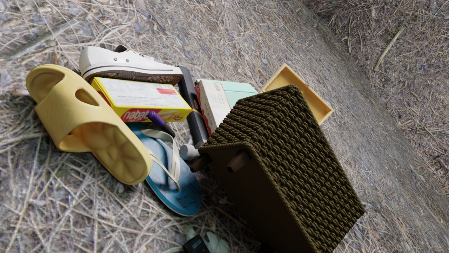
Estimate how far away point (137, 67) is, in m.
0.677
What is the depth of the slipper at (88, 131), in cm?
54.0
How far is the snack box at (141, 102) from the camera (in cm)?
67.3
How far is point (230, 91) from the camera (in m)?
0.913
